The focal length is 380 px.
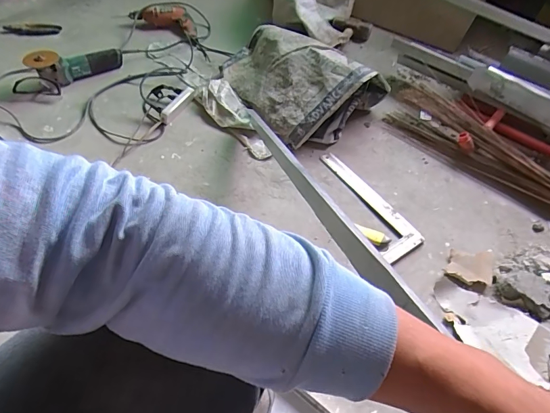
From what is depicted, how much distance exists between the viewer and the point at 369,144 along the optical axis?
1.065 metres

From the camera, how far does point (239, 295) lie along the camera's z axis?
19.7cm

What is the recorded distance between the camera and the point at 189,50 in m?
1.353

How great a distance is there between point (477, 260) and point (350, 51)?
37.23 inches

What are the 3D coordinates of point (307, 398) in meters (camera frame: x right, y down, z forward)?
(0.057, 0.335, 0.657)

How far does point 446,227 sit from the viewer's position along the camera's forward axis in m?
0.893

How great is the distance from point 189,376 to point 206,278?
9.6 centimetres

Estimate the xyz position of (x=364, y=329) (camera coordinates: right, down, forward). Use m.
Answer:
(0.048, 0.066, 0.203)

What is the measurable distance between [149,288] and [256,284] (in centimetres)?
5.6

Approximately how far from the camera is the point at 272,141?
0.809m

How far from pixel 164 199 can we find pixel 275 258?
2.76 inches

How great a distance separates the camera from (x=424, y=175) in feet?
3.269

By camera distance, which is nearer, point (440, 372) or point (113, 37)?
point (440, 372)

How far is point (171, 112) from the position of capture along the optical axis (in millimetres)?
1091

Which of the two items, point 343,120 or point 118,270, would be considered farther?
point 343,120

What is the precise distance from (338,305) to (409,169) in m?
0.881

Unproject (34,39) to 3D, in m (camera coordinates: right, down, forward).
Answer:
(-0.901, -0.624, 1.417)

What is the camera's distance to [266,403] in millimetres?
602

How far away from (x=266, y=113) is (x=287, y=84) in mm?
119

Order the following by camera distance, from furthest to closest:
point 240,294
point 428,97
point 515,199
1. point 428,97
2. point 515,199
3. point 240,294

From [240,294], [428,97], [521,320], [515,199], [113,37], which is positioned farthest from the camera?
[113,37]

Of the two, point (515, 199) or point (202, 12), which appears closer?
point (515, 199)

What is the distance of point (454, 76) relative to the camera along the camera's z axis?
47.64 inches
